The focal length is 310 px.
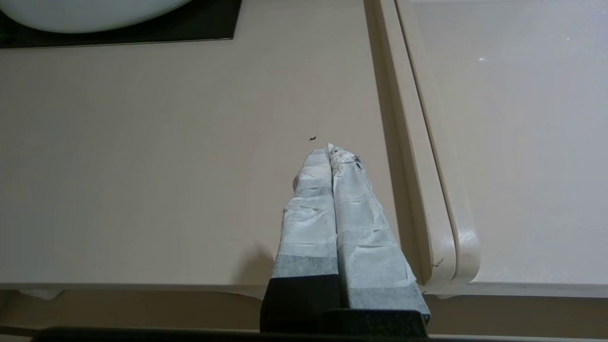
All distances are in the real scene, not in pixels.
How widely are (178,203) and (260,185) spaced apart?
0.204 ft

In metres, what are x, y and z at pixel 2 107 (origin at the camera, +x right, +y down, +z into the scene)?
(-0.292, -0.063, 0.291)

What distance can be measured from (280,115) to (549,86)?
0.23 m

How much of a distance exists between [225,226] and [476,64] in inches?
10.26

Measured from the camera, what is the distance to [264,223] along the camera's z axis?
22.0cm

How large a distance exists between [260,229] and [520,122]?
0.729ft

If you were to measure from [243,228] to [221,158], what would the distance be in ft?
0.21

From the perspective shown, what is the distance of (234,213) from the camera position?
0.736 feet

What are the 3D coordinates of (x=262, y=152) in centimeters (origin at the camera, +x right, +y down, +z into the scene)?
(-3.5, -1.6, 24.8)

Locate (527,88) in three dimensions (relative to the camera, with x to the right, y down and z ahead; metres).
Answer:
(0.190, -0.072, 0.260)

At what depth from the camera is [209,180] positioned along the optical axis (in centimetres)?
23.8

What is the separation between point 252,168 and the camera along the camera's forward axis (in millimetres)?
241

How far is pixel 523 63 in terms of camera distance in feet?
0.90

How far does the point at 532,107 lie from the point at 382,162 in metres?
0.14

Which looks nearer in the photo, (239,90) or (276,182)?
(276,182)

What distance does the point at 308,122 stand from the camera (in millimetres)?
261

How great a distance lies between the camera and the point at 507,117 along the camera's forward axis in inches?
9.74

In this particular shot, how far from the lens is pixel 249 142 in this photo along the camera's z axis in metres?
0.25

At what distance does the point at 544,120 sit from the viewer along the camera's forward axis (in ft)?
0.80
